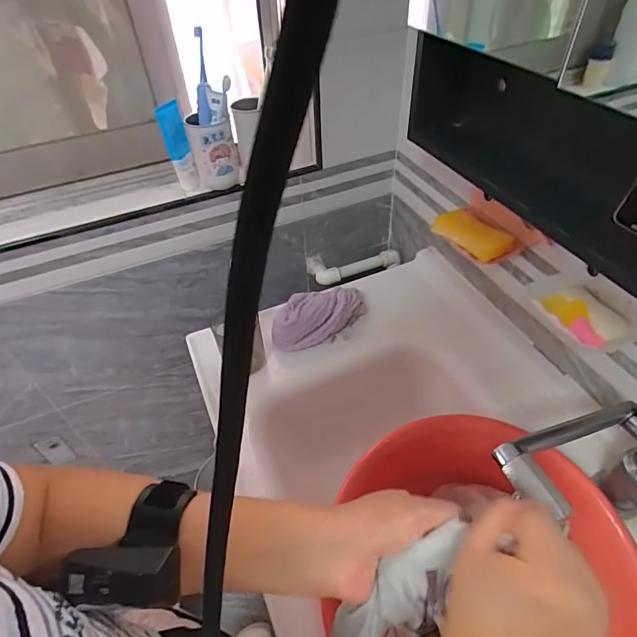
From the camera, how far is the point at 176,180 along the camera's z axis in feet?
2.884

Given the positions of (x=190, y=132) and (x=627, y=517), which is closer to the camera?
(x=627, y=517)

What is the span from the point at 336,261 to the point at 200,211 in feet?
1.216

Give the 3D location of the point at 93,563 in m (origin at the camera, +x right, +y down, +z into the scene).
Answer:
(-0.137, 0.149, 0.263)

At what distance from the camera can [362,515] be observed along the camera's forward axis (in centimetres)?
29.9

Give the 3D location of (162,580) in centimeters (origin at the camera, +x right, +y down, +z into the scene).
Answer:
(-9.1, 15.3, 25.2)

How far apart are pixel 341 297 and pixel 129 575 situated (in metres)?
0.554

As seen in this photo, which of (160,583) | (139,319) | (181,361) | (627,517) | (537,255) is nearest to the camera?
(160,583)

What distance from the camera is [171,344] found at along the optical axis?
1.012 meters

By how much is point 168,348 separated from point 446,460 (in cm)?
70.3

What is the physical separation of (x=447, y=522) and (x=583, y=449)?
0.383 meters

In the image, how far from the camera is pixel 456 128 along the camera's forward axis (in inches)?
26.77

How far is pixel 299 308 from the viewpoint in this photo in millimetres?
730

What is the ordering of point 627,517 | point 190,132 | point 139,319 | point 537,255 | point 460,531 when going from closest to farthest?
point 460,531 → point 627,517 → point 537,255 → point 190,132 → point 139,319

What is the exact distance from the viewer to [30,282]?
30.68 inches

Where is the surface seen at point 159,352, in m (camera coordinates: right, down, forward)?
(-0.373, 0.080, 1.014)

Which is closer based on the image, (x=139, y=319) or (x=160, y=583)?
(x=160, y=583)

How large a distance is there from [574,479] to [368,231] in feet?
2.304

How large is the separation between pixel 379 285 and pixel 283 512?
0.637 meters

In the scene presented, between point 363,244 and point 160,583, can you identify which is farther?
point 363,244

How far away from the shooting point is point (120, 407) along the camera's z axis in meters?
1.065

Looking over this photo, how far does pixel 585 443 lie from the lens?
581 mm

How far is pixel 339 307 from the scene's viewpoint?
2.413 ft
